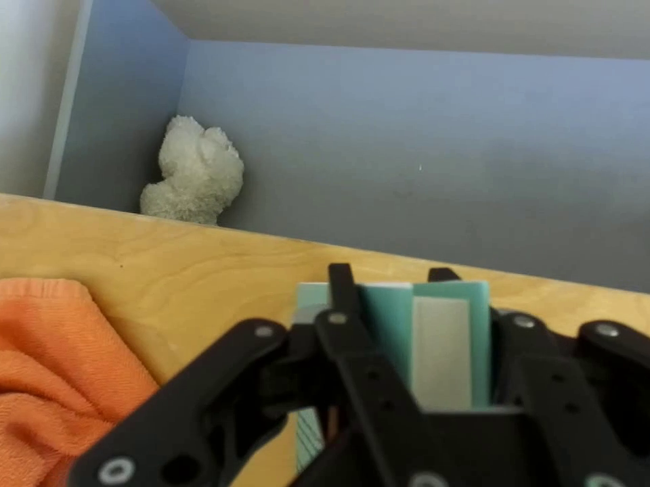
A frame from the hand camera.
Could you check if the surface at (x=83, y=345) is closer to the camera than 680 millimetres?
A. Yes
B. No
A.
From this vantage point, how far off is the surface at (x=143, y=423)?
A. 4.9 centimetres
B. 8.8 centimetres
B.
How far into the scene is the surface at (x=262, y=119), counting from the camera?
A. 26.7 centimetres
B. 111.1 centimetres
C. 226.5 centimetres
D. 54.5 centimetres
D.
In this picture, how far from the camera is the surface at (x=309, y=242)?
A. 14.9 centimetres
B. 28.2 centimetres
B.
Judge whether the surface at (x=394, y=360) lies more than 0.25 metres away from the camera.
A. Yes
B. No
B.
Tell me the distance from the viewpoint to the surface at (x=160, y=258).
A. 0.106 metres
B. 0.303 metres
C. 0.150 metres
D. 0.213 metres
B.
